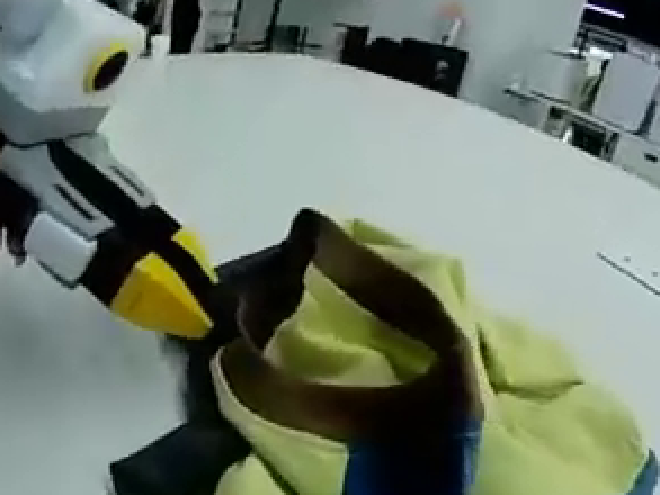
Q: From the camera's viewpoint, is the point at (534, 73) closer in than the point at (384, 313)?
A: Nope.
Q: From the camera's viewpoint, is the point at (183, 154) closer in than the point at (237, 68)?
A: Yep.
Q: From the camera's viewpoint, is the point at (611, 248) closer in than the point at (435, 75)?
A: Yep.
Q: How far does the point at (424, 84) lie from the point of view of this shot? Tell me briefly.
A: Roughly 2.58 metres.
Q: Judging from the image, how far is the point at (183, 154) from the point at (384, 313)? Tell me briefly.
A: Estimated: 0.42 metres.
